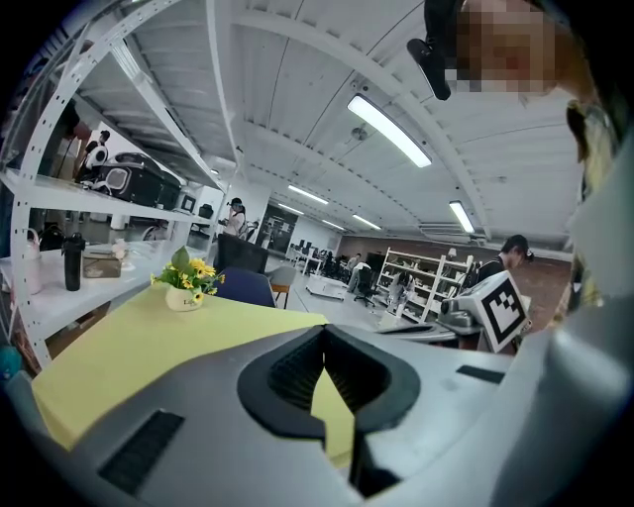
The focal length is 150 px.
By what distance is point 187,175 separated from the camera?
126.7 cm

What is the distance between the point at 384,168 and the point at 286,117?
1.96m

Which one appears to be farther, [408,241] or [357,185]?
[408,241]

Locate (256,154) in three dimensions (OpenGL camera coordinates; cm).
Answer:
(-165.7, 255.7, -333.0)

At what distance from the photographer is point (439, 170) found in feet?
6.14

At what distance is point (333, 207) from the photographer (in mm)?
4917

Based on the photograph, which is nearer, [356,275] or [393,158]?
[393,158]

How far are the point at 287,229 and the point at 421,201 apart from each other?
12.940ft

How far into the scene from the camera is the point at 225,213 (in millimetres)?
4334

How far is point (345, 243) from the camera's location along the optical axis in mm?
5926

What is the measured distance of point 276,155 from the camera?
10.412ft

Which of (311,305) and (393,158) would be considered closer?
(393,158)

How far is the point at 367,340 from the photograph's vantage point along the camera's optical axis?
0.08m

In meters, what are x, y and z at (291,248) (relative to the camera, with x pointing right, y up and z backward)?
(-0.930, 0.157, -4.932)

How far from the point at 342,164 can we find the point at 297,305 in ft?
9.79

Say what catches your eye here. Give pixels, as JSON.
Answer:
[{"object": "yellow table", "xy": [120, 347]}]

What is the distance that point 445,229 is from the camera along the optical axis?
331.7 cm

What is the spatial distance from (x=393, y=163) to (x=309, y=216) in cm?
320.0
